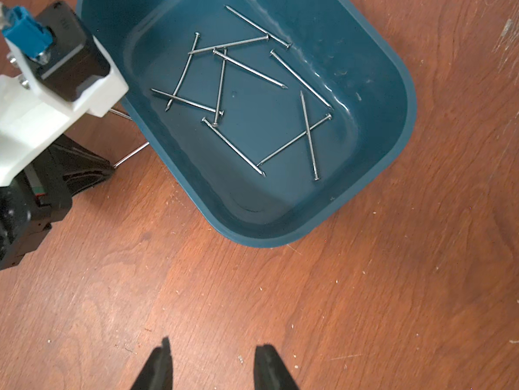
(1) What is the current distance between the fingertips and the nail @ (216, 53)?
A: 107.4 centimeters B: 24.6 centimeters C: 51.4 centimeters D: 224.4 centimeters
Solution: B: 24.6 centimeters
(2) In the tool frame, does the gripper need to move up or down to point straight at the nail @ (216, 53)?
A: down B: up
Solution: B: up
